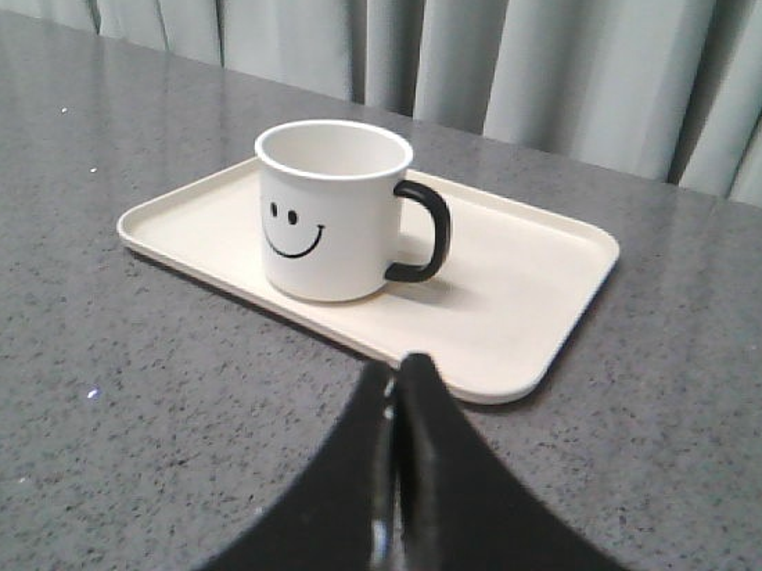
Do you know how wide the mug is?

Close to 4.3 inches.

